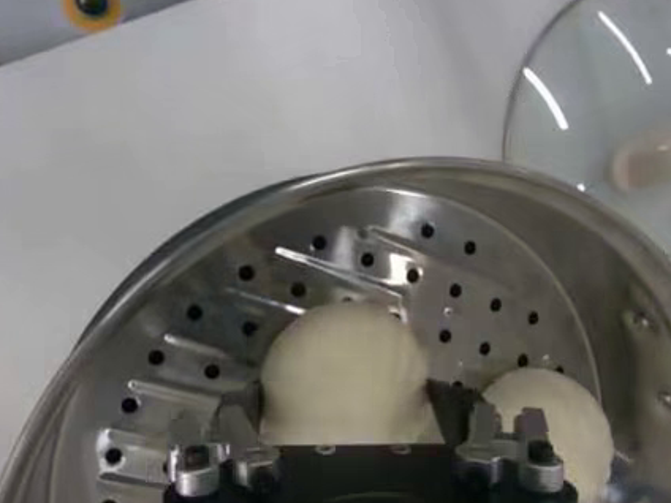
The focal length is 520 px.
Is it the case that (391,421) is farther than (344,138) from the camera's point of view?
No

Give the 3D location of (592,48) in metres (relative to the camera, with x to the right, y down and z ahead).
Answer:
(0.219, -0.173, 0.453)

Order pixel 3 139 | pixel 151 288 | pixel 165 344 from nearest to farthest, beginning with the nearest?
1. pixel 151 288
2. pixel 165 344
3. pixel 3 139

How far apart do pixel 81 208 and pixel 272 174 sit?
13.1 cm

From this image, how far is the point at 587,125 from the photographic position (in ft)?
1.492

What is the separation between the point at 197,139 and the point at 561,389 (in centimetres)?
27.5

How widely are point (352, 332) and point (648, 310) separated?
0.445 feet

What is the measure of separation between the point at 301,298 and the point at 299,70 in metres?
0.210

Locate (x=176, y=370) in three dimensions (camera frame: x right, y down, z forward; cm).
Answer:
(-6.9, 5.2, 22.2)

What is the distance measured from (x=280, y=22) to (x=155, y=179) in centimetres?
14.2

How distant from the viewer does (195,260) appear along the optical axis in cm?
19.7

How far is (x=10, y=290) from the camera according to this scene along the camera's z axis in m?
0.332

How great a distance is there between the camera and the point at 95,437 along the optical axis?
0.212 meters

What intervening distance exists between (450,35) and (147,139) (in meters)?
0.243

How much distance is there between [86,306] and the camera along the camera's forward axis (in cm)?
34.6

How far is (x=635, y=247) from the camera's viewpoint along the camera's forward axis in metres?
0.224

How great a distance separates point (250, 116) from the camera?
14.66 inches

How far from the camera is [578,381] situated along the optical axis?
284 millimetres

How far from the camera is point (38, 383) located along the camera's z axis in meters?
0.341

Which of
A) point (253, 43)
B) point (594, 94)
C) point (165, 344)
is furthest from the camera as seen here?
point (594, 94)

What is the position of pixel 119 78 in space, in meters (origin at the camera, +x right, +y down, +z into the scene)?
(-0.143, -0.114, 0.346)

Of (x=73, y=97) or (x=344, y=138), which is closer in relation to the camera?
(x=73, y=97)

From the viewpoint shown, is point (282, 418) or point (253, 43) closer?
point (282, 418)
